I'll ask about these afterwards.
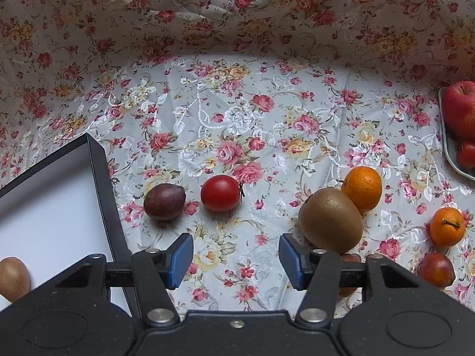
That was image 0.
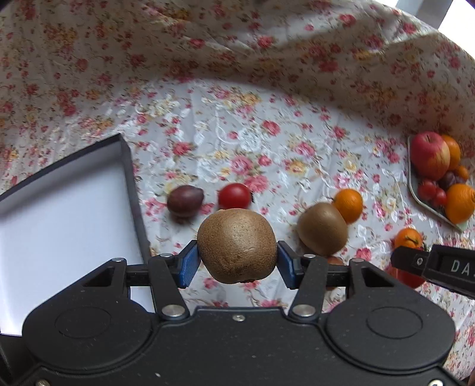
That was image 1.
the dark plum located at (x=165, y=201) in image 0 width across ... 3.8 cm.
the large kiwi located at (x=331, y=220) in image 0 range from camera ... 18.8 cm.
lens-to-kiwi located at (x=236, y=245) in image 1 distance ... 12.1 cm.
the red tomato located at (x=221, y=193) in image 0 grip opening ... 3.7 cm.
